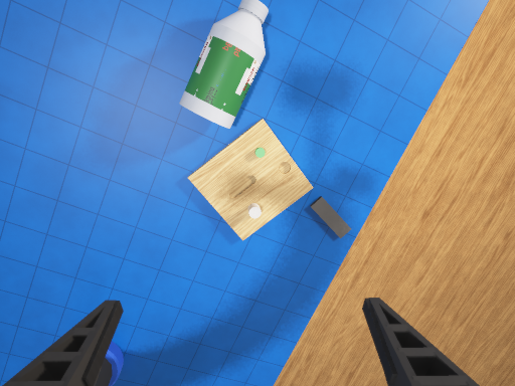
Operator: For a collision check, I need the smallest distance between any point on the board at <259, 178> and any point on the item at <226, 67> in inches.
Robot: 1 in
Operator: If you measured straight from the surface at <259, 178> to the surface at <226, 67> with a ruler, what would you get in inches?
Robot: 6 in
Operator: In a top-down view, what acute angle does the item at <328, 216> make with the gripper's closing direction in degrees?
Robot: 47 degrees
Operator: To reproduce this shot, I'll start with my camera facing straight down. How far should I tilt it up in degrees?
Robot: 18 degrees
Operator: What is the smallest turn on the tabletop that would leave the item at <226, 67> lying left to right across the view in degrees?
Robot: 63 degrees
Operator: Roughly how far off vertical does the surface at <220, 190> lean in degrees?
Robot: 90 degrees
